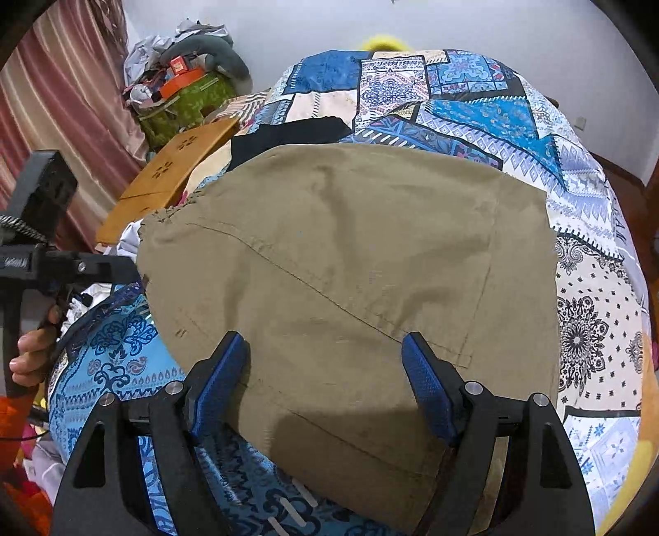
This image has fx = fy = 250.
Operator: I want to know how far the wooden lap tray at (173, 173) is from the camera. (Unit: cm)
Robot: 55.8 cm, roughly.
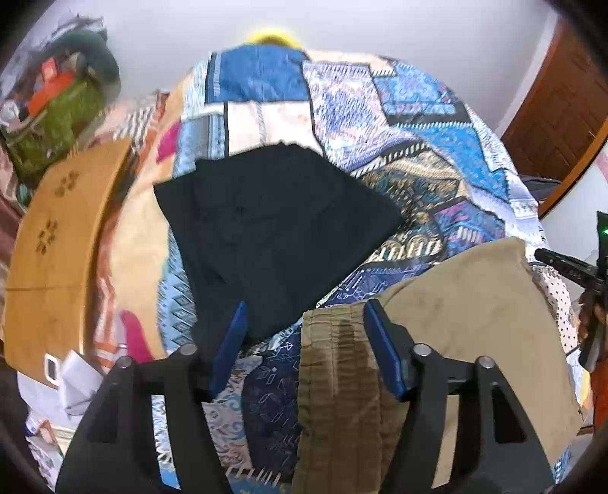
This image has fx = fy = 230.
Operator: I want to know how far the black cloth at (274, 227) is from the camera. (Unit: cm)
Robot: 27.4 cm, roughly.
